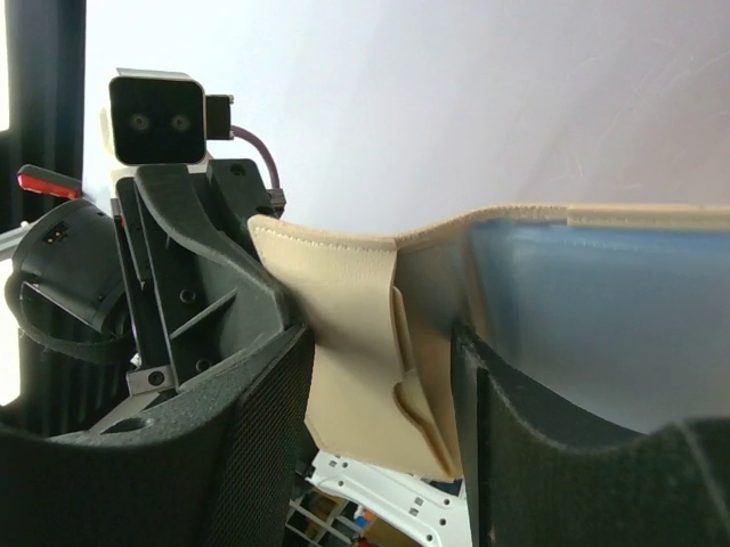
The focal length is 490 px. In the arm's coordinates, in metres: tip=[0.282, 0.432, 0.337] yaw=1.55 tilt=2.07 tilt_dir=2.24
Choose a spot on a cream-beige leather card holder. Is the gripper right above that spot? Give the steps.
Cream-beige leather card holder: pixel (679, 312)
Where the gripper would land: (381, 335)
Offset right in the picture ≈ 0.049 m
Offset up in the picture ≈ -0.029 m (as if seen from straight overhead; perspective puts the point's pixel above the landing spot)
Picture right, in the arm's axes = (cos(yaw), sin(yaw)) = (cos(1.55), sin(1.55)) = (0.021, 1.000)
Picture up, in the arm's axes = (-sin(yaw), cos(yaw)) = (-1.000, 0.021)
Move = offset right · picture right + offset up · picture up = 0.049 · (0.021, 1.000) + (-0.029) · (-1.000, 0.021) = (0.030, 0.048) m
New position = tip + move = (0.282, 0.432) + (0.030, 0.048) = (0.312, 0.480) m
Distance to move = √(0.030² + 0.048²) = 0.057 m
Lined up (within 0.02 m)? 0.057 ≥ 0.02, so no
